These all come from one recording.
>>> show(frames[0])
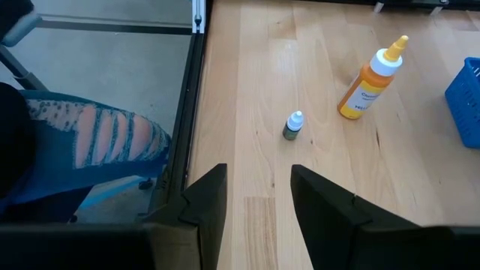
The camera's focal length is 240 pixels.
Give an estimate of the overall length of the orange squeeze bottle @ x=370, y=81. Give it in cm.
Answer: 11.6 centimetres
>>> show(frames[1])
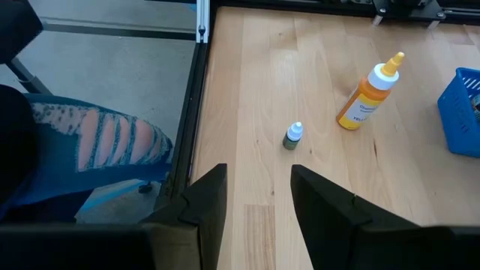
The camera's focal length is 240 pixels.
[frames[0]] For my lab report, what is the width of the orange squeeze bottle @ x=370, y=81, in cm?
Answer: 3.4 centimetres
